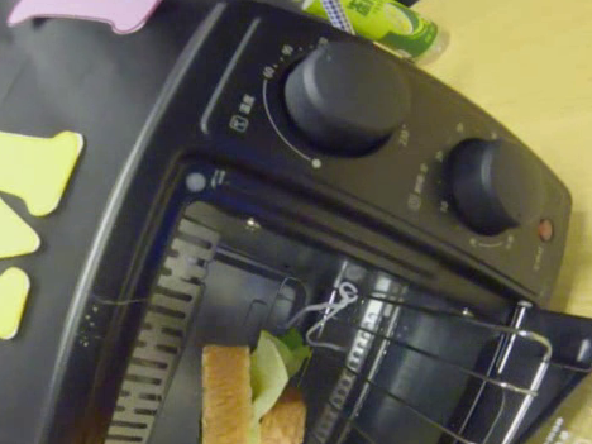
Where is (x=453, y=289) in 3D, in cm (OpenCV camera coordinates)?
(5.6, 2.5, 13.6)

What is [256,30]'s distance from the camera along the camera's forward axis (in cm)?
10.7

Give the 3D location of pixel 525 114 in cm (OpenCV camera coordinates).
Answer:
(15.3, -9.1, 23.2)

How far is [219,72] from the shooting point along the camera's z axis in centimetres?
10.3

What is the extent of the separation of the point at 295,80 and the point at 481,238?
0.275ft

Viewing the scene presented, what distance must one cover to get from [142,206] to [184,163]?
0.054 feet

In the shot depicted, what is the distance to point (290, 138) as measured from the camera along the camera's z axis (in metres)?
0.11

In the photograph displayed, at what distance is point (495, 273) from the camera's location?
0.435ft

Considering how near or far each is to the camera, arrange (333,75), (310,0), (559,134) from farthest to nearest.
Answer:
1. (310,0)
2. (559,134)
3. (333,75)

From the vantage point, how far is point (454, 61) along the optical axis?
33.8cm

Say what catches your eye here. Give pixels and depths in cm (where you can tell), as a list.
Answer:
- wire rack (452, 397)
- green plastic bottle (370, 9): 31.3 cm
- black toaster oven (211, 132): 10.0 cm

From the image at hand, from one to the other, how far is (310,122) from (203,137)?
27 millimetres

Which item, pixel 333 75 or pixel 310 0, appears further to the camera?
pixel 310 0

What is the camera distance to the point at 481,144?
0.13 meters

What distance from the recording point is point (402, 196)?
0.12 meters

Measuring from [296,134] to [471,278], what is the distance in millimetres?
83

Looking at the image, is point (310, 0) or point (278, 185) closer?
point (278, 185)

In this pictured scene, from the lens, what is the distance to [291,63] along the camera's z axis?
11.0 cm
